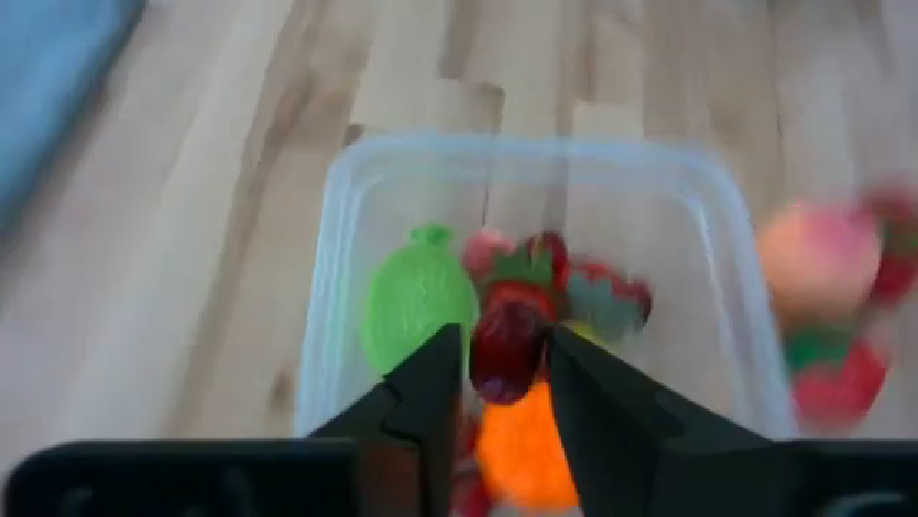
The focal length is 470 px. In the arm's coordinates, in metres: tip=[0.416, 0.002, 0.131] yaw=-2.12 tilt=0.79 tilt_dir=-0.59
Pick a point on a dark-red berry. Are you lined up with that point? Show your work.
Dark-red berry: pixel (505, 345)
Going straight down, the gripper lands at: (506, 346)
Gap right in the picture ~ -0.001 m
Gap up in the picture ~ -0.003 m
Picture right, in the arm's axes = (cos(yaw), sin(yaw)) = (cos(-2.12), sin(-2.12)) = (-0.522, -0.853)
Picture up, in the arm's axes = (-sin(yaw), cos(yaw)) = (0.853, -0.522)
Move = gap right * picture right + gap up * picture up = -0.001 * (-0.522, -0.853) + (-0.003) * (0.853, -0.522) = (-0.002, 0.002) m
New position = tip + move = (0.416, 0.002) + (-0.002, 0.002) = (0.414, 0.004) m
Distance to move = sqrt((-0.002)**2 + 0.002**2) = 0.003 m
Lined up (within 0.02 m)? 0.003 < 0.02, so yes
